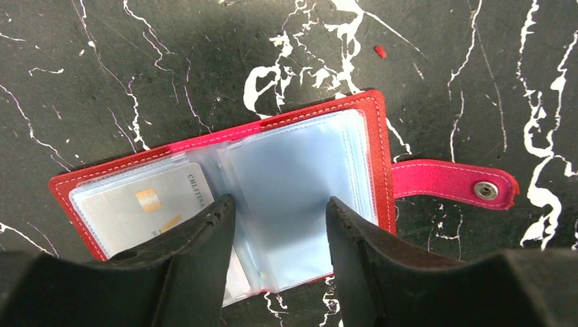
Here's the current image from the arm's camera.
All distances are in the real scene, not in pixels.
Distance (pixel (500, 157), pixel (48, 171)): 23.0 cm.
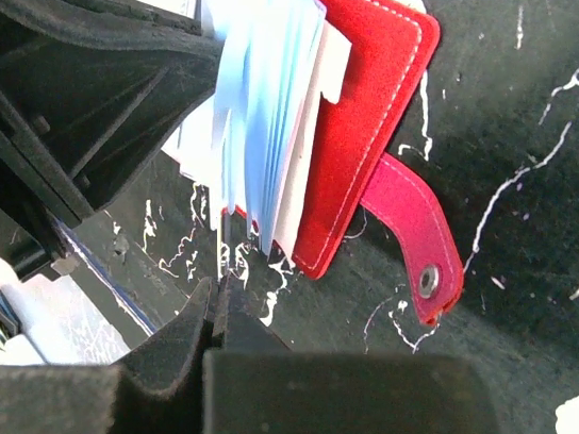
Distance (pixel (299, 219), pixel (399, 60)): 7.0 cm.
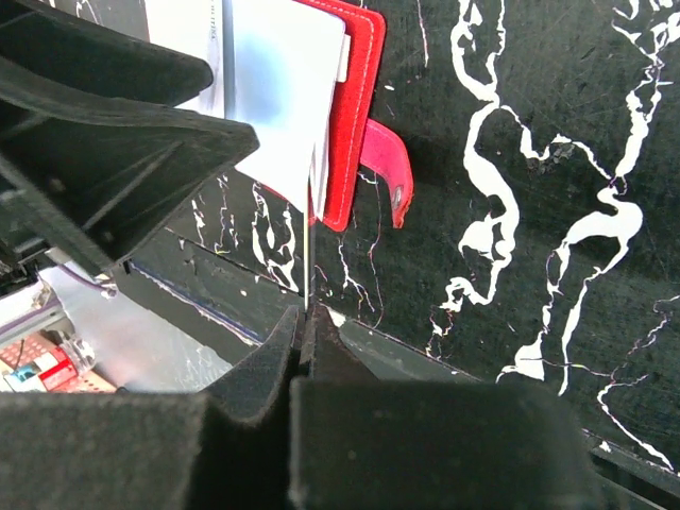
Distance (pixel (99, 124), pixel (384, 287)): 15.2 cm.
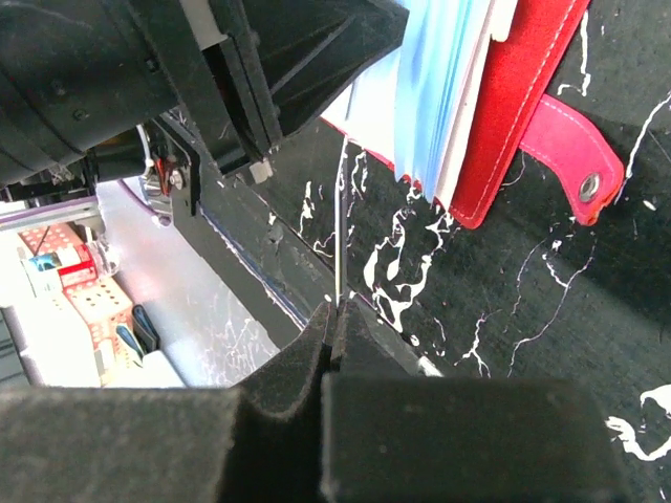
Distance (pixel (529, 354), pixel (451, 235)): 6.5 cm.
